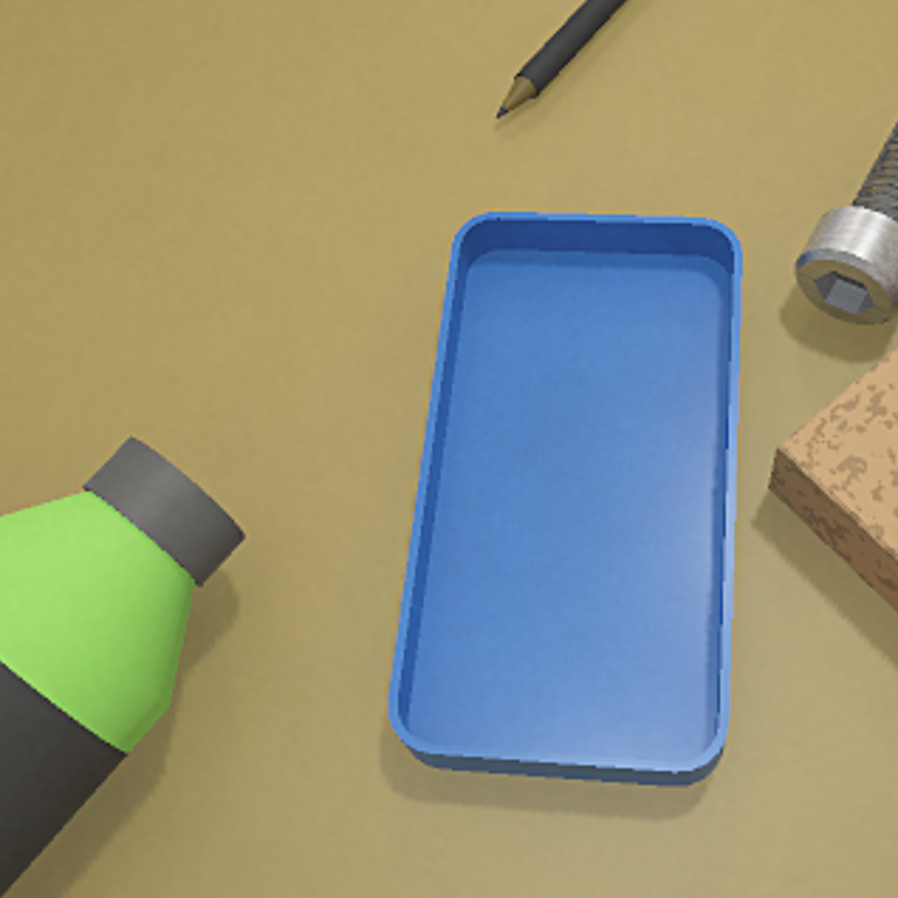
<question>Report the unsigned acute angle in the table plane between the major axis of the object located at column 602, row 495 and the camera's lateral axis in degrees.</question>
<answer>around 83°</answer>
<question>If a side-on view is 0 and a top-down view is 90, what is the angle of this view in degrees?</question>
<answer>around 63°</answer>
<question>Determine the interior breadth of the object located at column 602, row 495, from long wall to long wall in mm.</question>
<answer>around 61 mm</answer>
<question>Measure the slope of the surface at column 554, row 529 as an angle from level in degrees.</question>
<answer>around 0°</answer>
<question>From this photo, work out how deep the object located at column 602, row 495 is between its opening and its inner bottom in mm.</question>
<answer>around 12 mm</answer>
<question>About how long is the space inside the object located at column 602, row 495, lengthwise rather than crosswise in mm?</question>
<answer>around 120 mm</answer>
